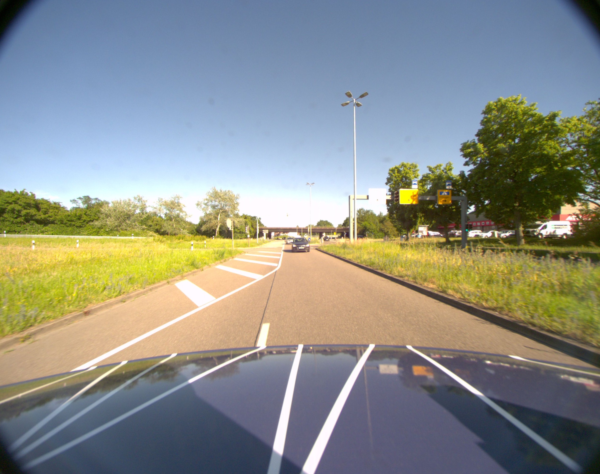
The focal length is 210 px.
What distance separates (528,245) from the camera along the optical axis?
976 inches

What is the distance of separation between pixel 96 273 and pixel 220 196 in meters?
54.9

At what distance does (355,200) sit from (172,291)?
1646 cm

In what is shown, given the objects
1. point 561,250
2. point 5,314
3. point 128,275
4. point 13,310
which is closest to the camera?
point 5,314

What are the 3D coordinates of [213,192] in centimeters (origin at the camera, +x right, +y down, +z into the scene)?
(-2537, -1349, 6080)

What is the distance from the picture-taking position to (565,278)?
4.29m

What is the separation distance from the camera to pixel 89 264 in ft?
32.1

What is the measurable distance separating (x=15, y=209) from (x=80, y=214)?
974 centimetres

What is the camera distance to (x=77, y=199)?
260 feet

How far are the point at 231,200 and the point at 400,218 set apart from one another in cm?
4918

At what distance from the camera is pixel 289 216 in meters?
39.1

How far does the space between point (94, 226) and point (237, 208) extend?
31.7 metres

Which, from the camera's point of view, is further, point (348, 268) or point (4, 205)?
point (4, 205)

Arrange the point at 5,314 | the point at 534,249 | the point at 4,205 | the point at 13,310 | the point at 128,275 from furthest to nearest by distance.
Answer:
the point at 4,205, the point at 534,249, the point at 128,275, the point at 13,310, the point at 5,314

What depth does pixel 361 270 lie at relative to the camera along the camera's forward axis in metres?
9.47

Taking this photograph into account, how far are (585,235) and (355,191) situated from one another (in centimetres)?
2519

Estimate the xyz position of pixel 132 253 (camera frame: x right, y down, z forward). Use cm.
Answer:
(-1166, 94, 1458)

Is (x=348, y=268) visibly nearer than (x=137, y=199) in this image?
Yes

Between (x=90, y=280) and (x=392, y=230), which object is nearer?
(x=90, y=280)

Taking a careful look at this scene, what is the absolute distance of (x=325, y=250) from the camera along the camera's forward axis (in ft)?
63.3

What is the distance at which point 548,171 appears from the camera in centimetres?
1856

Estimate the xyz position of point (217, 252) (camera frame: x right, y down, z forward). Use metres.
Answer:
(-6.10, 0.98, 15.43)

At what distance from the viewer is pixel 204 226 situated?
210ft
